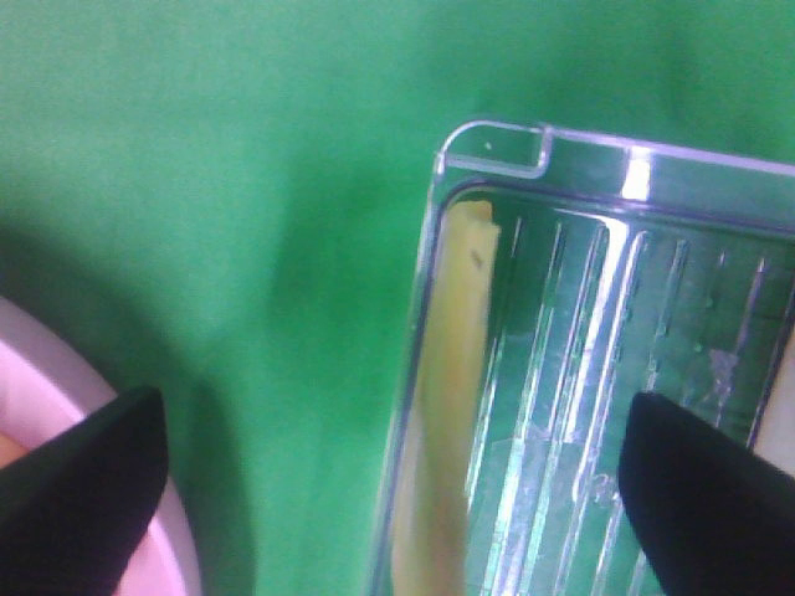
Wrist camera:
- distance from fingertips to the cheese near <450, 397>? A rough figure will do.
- About 2 cm straight-line.
